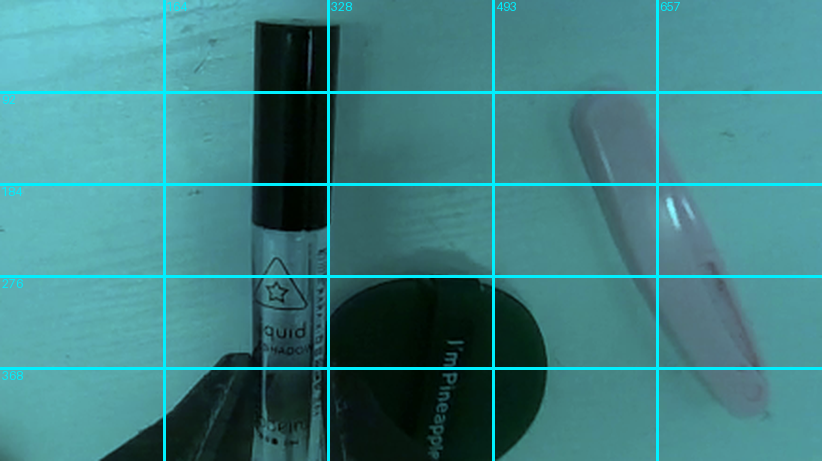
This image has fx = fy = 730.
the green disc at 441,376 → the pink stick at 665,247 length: 5 cm.
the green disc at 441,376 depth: 15 cm.
